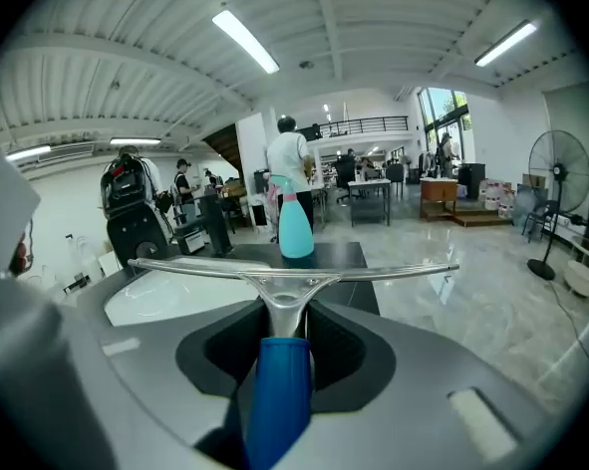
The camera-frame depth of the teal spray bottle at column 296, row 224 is 0.3m.
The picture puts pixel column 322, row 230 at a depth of 2.7m.
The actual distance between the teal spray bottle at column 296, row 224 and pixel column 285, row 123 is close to 1.5m.
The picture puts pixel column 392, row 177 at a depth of 2.8m.
